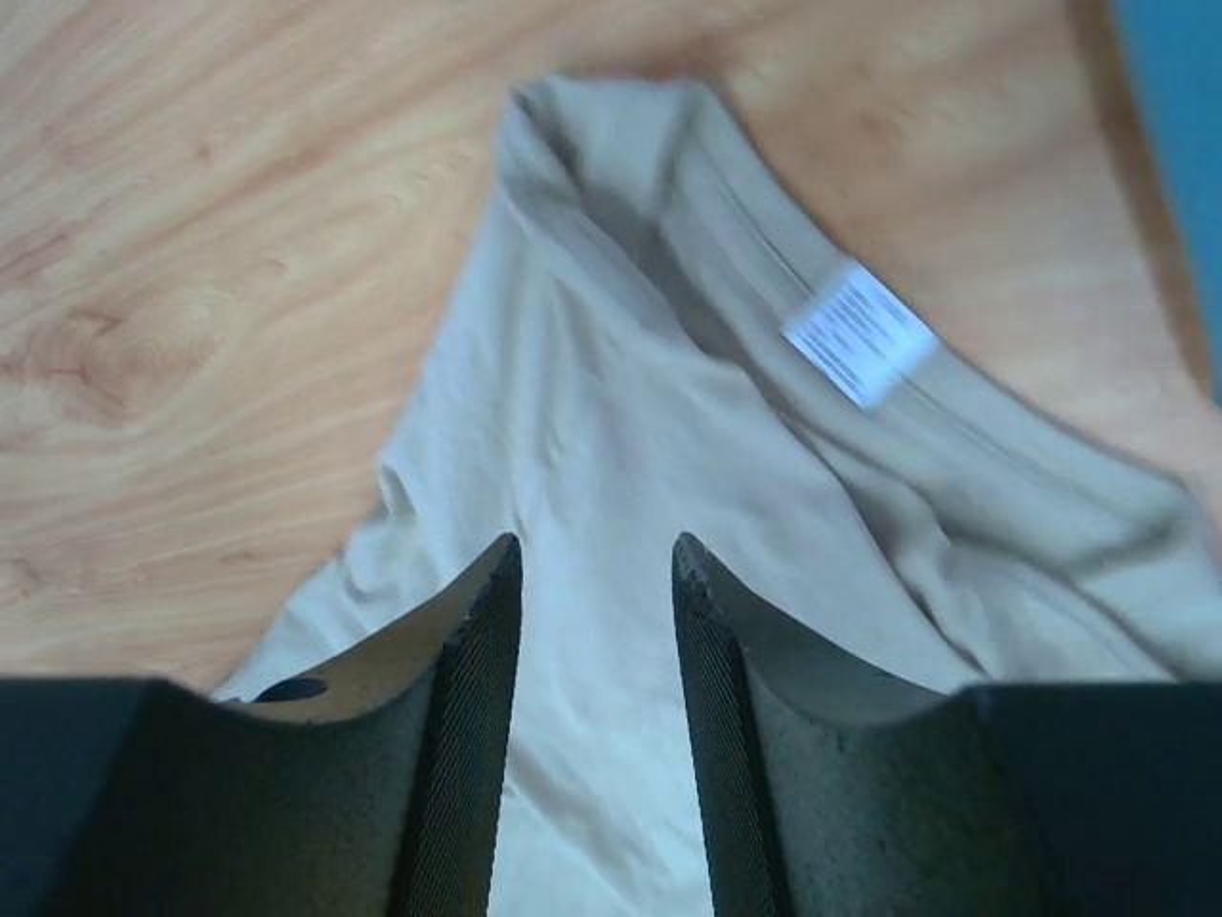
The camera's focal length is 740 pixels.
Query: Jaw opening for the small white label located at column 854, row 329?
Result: My estimate is 3.3 centimeters.
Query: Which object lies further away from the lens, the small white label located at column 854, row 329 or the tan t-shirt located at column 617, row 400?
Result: The tan t-shirt is more distant.
